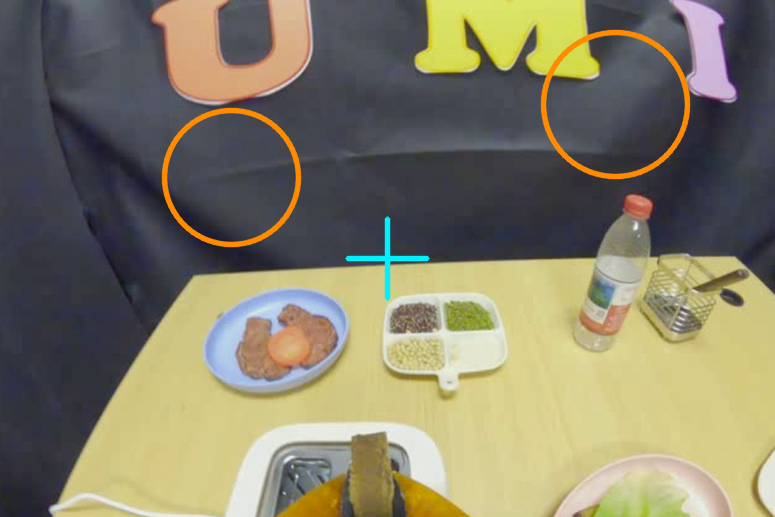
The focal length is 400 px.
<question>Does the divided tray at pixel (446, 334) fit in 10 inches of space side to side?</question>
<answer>yes</answer>
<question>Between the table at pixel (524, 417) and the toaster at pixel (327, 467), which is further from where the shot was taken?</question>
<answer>My answer is the table.</answer>
